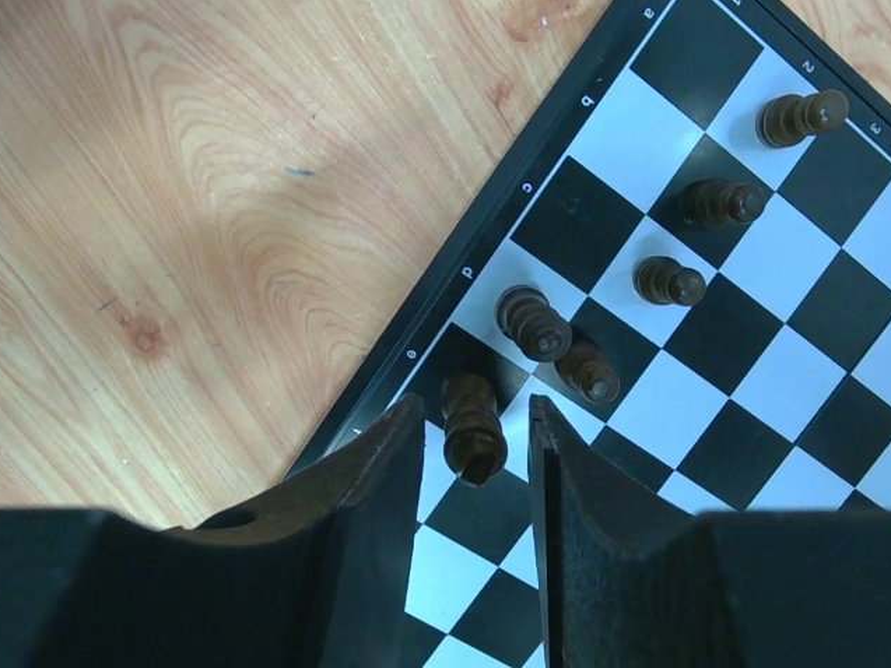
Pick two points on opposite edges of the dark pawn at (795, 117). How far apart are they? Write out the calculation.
Physical span: about 2.6 cm
Opposite edges: (759, 132), (846, 97)
Span in the image = sqrt((846 - 759)^2 + (132 - 97)^2) = 94 px
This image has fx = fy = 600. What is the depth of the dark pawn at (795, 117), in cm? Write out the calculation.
Depth = focal length * physical span / span in the image = 600 * 2.6 / 94 = 16.6 cm
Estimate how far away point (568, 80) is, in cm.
18.2
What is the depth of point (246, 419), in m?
0.206
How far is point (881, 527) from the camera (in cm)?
3.3
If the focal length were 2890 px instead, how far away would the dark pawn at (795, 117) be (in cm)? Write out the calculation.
Depth = focal length * physical span / span in the image = 2890 * 2.6 / 94 = 79.9 cm
